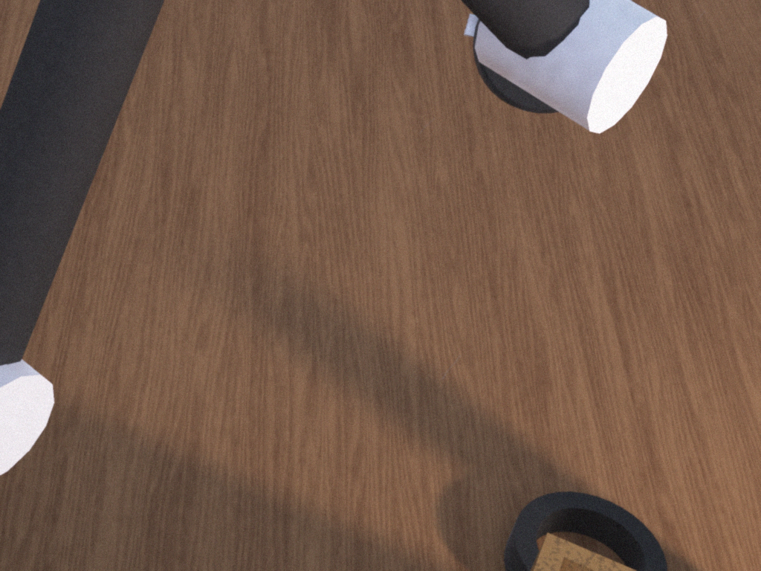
the point at 565,534 depth: 1.14 m
distance from camera to the point at 551,347: 1.29 m
range to the point at 1,181: 0.76 m
the point at 539,527 or the point at 433,98 in front: the point at 539,527
camera depth of the point at 445,297: 1.31 m
the point at 5,262 depth value: 0.77 m
